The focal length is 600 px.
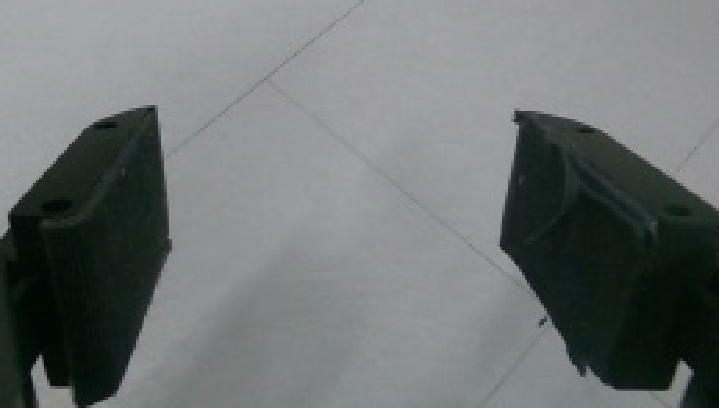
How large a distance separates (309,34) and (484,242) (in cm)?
7.5

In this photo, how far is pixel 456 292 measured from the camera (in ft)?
0.448

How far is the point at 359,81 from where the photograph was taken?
0.162 metres

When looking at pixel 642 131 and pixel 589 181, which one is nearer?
pixel 589 181

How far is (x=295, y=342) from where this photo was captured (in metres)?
0.129

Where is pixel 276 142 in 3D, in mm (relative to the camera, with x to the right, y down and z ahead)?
(-21, -15, 152)

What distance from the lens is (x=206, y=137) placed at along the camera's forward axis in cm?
15.2

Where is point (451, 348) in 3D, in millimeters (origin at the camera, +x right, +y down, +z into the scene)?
(19, 31, 131)

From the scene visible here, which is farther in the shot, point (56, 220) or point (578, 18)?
point (578, 18)

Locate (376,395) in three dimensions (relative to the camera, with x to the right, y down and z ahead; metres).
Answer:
(0.003, 0.040, 0.125)

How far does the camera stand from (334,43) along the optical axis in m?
0.167

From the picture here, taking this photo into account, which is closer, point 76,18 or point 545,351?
point 545,351

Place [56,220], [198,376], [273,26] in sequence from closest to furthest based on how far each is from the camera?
[56,220] → [198,376] → [273,26]

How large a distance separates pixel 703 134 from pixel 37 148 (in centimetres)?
16.8

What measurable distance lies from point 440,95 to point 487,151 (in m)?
0.020

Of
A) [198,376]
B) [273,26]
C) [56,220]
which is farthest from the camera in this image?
[273,26]

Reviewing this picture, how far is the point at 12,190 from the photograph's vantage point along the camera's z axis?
0.464 ft

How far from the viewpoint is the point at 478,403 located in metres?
0.126

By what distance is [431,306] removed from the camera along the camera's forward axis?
0.135m

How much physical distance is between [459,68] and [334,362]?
0.086 m

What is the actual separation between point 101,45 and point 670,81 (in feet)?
0.504

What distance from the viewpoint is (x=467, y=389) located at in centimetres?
12.7

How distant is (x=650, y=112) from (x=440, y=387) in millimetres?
91
